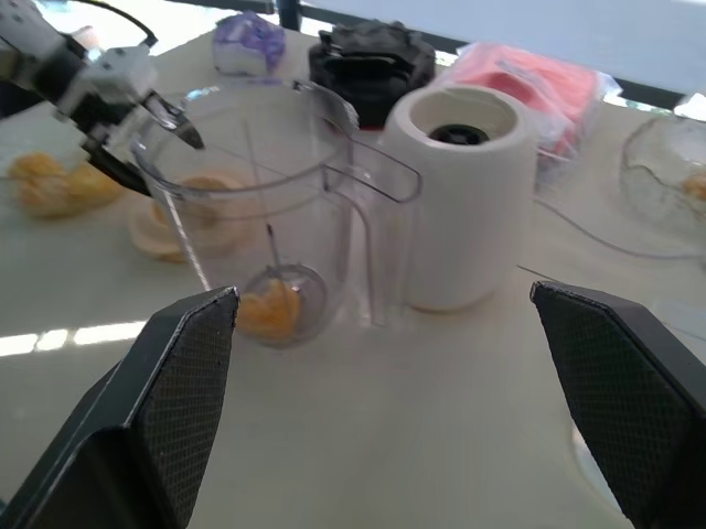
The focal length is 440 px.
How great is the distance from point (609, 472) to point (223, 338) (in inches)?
2.89

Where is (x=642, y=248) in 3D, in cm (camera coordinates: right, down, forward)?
(27.8, -1.5, 41.0)

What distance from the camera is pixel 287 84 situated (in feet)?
0.946

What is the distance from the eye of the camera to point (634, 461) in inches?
2.60

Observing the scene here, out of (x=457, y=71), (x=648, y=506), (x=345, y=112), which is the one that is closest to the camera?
(x=648, y=506)

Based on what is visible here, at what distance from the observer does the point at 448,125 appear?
13.35 inches

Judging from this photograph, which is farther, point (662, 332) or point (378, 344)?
point (378, 344)

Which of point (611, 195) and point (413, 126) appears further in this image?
point (611, 195)

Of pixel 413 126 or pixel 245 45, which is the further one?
pixel 245 45

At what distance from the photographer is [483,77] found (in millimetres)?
513

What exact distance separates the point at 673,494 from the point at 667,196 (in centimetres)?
45.7

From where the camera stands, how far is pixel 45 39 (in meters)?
0.318

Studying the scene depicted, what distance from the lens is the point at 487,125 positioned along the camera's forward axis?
1.063 feet

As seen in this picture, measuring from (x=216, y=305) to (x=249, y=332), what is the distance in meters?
0.267

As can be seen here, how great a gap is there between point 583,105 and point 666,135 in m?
0.103

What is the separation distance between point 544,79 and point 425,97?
260mm

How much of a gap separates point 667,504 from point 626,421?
0.038 feet

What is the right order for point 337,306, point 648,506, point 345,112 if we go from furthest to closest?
point 337,306
point 345,112
point 648,506

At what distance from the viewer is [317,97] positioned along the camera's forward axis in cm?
28.4

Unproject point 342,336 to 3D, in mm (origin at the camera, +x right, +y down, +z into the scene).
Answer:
(-5, 60, 358)

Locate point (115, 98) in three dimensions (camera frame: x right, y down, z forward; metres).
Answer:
(-0.175, -0.124, 0.325)

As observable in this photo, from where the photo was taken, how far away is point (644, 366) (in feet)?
0.208

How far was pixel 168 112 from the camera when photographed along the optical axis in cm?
27.4
